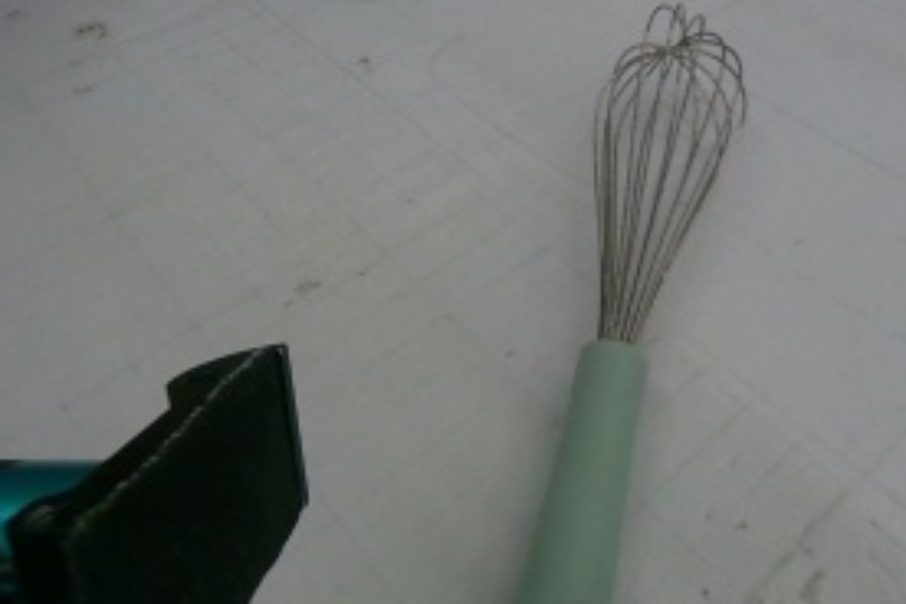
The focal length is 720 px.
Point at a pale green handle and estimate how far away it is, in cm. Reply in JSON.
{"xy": [569, 582], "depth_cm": 17.6}
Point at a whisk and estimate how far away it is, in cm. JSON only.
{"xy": [671, 109], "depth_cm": 32.2}
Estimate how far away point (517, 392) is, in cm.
23.6
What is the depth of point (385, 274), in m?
0.268
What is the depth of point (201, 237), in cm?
28.3
